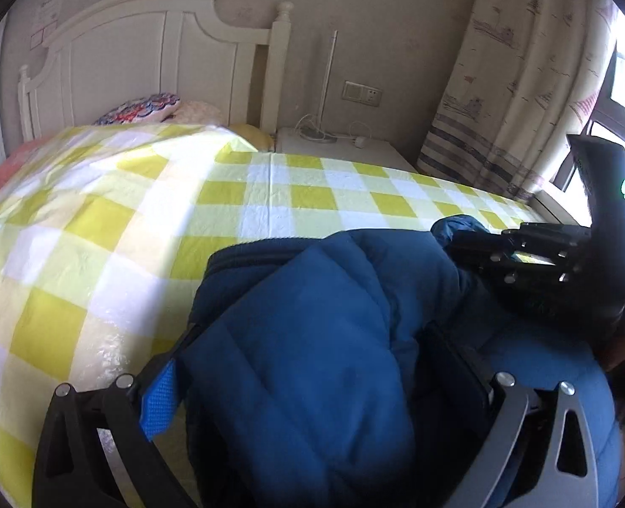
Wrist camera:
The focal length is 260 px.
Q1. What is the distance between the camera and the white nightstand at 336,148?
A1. 89.3 cm.

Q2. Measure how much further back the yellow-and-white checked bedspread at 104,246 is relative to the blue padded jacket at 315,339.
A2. 6.7 cm.

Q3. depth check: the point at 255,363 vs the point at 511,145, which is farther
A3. The point at 511,145.

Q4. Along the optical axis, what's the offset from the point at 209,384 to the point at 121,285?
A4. 7.2 cm.

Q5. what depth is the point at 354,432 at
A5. 6.7 cm.

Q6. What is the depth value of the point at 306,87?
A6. 90.0 cm.

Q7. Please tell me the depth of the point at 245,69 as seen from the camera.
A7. 79.9 cm.

